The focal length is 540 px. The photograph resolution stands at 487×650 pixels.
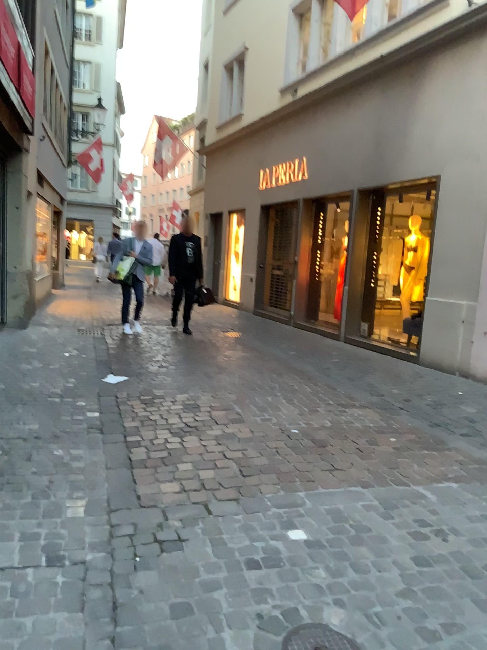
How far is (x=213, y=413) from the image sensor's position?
428cm

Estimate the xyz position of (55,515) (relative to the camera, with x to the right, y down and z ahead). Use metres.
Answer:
(-0.87, 0.92, 2.51)

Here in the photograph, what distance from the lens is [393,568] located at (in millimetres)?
2225

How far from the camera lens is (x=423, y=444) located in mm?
3828

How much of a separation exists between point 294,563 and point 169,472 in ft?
3.54

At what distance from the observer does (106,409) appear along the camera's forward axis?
4.32 metres

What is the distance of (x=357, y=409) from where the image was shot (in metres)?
4.64

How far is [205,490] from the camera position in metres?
2.88

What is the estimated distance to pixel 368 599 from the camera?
6.60 feet

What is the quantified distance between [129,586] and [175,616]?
9.9 inches

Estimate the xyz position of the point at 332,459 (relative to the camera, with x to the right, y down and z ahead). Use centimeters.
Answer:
(57, 89, 341)

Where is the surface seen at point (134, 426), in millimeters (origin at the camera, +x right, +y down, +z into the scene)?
(-781, 784, 3908)

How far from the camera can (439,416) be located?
179 inches

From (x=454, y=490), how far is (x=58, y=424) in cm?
265

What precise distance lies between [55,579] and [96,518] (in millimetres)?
480

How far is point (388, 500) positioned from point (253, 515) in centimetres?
77

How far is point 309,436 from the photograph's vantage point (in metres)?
3.83
